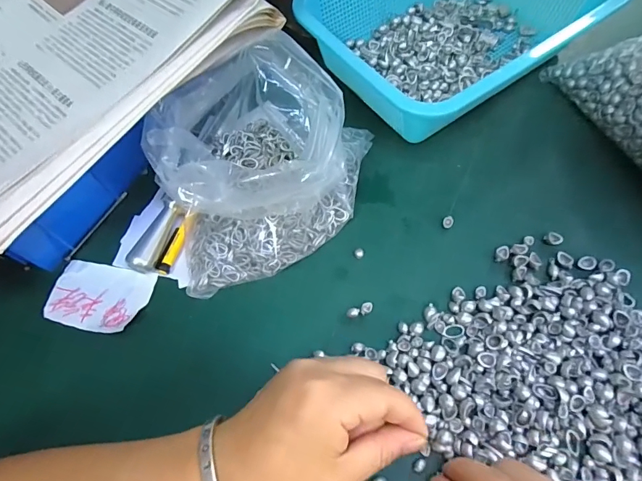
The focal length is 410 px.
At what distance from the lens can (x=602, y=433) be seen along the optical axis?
0.267 metres

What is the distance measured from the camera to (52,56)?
29.6 centimetres

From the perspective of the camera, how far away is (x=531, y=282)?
316mm

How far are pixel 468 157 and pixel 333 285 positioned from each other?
175mm

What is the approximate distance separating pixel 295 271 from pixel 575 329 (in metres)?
0.209

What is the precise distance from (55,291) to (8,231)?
3.73 inches

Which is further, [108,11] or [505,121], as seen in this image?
[505,121]

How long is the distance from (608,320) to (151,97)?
35.6 cm

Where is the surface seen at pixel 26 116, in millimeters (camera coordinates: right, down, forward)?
(-195, -83, 275)

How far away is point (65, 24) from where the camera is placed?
309mm

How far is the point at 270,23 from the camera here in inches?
12.97

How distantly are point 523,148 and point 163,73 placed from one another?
311mm

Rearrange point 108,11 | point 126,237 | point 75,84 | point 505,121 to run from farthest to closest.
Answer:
point 505,121 > point 126,237 > point 108,11 > point 75,84

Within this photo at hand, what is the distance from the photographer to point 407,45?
1.368ft

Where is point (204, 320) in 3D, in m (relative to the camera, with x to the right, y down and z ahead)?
(-0.089, 0.062, 0.316)

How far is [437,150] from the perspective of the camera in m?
0.381

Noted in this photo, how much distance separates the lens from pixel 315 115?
0.318 m

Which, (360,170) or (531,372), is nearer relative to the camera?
(531,372)

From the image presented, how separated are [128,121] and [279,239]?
134 mm

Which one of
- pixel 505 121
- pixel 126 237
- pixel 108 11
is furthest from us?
pixel 505 121

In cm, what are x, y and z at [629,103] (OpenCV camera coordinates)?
(25.8, -11.5, 34.6)

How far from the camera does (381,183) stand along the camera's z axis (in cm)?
36.7

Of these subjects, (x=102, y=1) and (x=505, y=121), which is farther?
(x=505, y=121)
